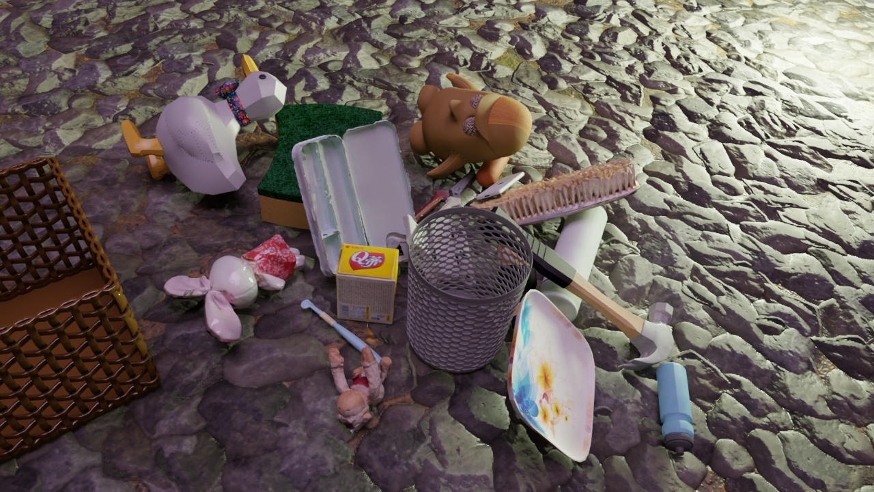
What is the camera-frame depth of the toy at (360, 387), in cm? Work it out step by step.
Opposite edges: (369, 347), (369, 428)
Real size parallel to the image plane ≈ 10.5 cm
Size in the image = 428 - 347 = 81 px
Focal length ≈ 630 px
Depth = focal length · real size / size in the image = 630 · 10.5 / 81 = 81.7 cm
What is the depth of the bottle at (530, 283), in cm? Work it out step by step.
Opposite edges: (520, 225), (516, 313)
Real size parallel to the image plane ≈ 13.5 cm
Size in the image = √((520 - 516)² + (313 - 225)²) = 88 px
Depth = focal length · real size / size in the image = 630 · 13.5 / 88 = 96.6 cm
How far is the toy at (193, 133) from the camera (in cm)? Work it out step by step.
Opposite edges: (132, 155), (276, 77)
Real size parallel to the image plane ≈ 27.5 cm
Size in the image = √((276 - 132)² + (155 - 77)²) = 164 px
Depth = focal length · real size / size in the image = 630 · 27.5 / 164 = 105.6 cm
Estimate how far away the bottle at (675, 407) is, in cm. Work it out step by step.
Opposite edges: (669, 362), (680, 454)
Real size parallel to the image plane ≈ 12.6 cm
Size in the image = √((680 - 669)² + (454 - 362)²) = 93 px
Depth = focal length · real size / size in the image = 630 · 12.6 / 93 = 85.4 cm
